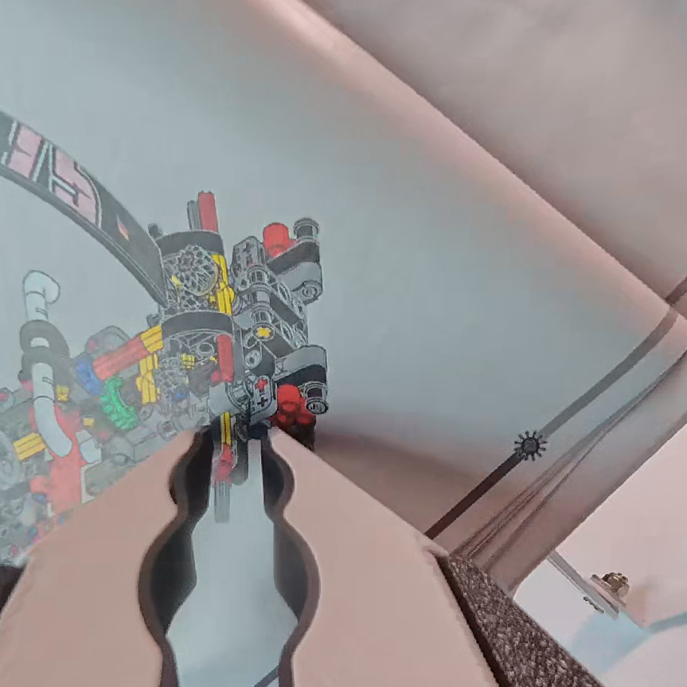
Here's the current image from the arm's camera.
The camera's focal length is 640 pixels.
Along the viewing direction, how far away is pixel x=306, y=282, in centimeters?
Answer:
about 14.4 cm
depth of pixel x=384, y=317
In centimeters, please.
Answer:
about 14.4 cm
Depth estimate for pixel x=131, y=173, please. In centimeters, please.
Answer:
about 14.5 cm
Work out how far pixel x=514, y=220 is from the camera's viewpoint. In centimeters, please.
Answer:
about 14.3 cm
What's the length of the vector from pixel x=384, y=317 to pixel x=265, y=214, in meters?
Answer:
about 0.033 m
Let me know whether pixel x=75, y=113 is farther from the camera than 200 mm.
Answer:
no
